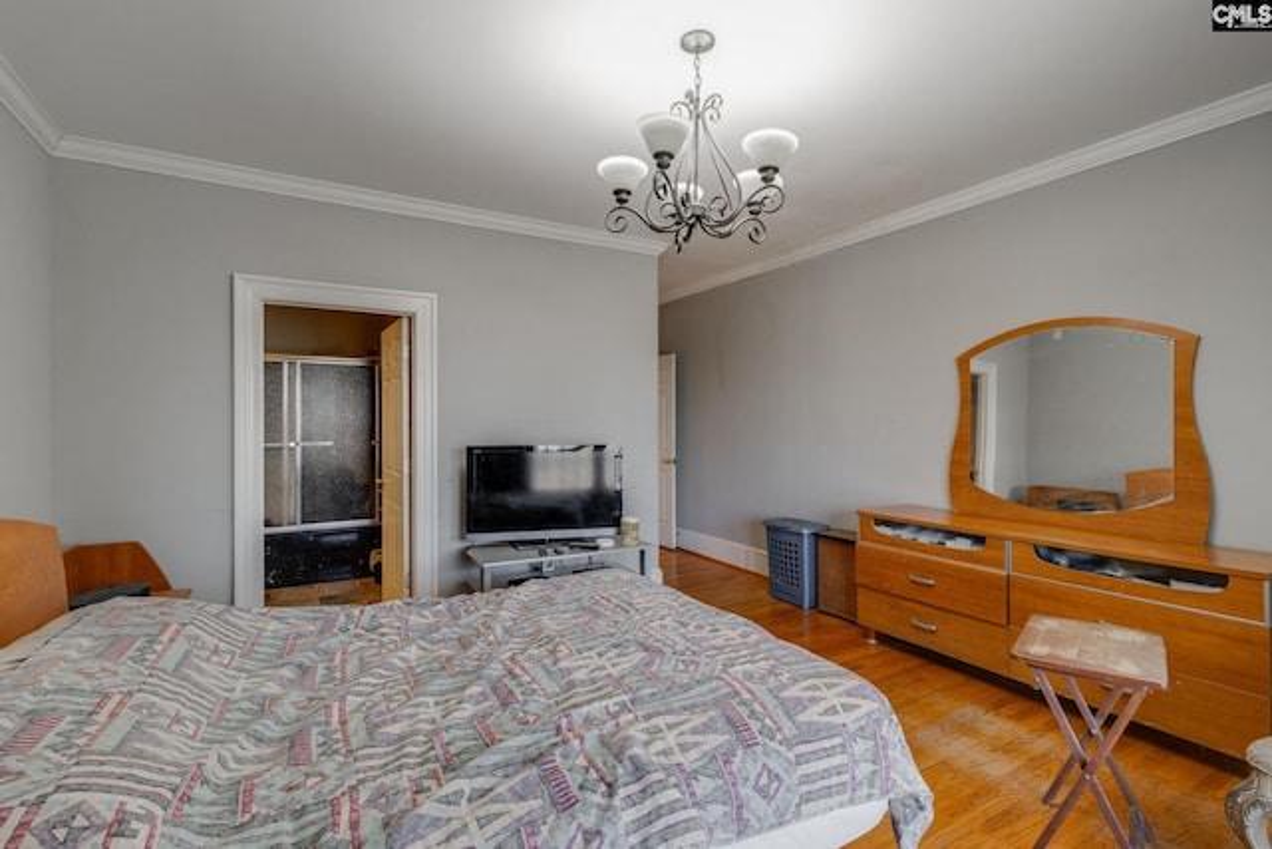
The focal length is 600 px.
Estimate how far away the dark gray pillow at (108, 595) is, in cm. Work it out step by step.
Edges: (68, 602), (150, 586)
Real span ≈ 36.1 cm
Span in pixels = sqrt((150 - 68)^2 + (602 - 586)^2) = 84 px
Distance from the camera = focal length * real span / span in pixels = 600 * 36.1 / 84 = 257.9 cm
